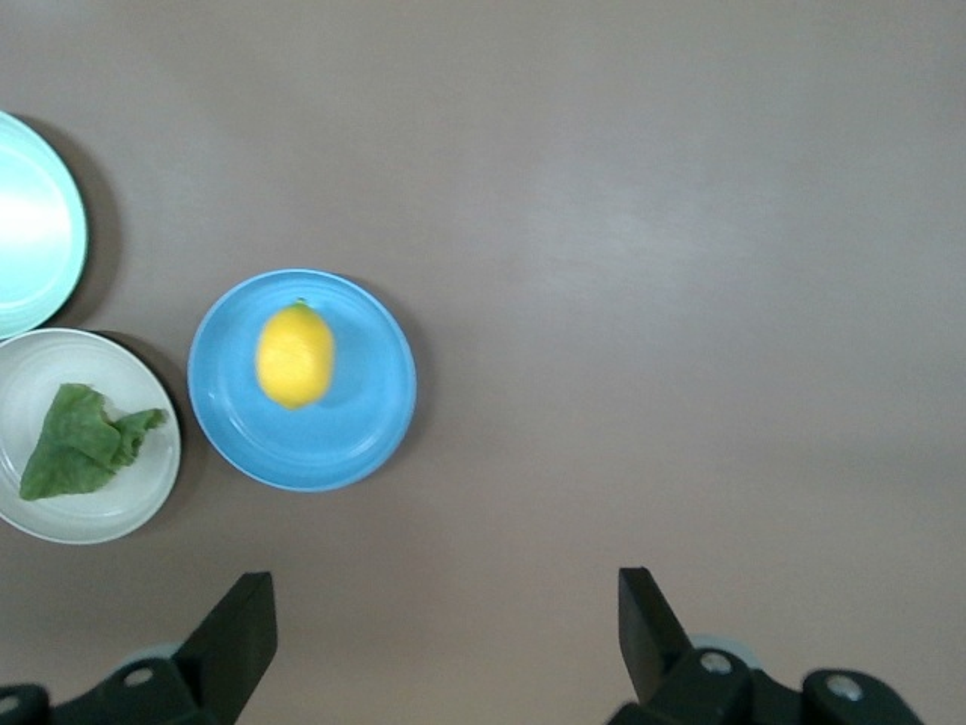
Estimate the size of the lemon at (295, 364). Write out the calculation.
Physical span ~ 8.7 cm
Edges: (295, 304), (295, 408)
Span in pixels = 408 - 304 = 104 px
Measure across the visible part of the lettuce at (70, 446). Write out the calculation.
Physical span ~ 7.8 cm
Edges: (41, 434), (122, 467)
Span in pixels = sqrt((122 - 41)**2 + (467 - 434)**2) = 87 px
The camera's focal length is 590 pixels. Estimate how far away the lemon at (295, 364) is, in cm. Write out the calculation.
Depth = focal length * physical span / span in pixels = 590 * 8.7 / 104 = 49.4 cm
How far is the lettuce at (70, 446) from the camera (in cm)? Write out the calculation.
Depth = focal length * physical span / span in pixels = 590 * 7.8 / 87 = 52.9 cm
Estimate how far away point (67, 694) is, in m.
0.582
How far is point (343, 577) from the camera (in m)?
0.564
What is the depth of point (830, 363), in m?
0.533
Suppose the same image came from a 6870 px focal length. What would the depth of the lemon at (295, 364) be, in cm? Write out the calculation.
Depth = focal length * physical span / span in pixels = 6870 * 8.7 / 104 = 574.7 cm
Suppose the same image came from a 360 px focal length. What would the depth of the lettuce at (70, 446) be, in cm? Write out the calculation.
Depth = focal length * physical span / span in pixels = 360 * 7.8 / 87 = 32.3 cm
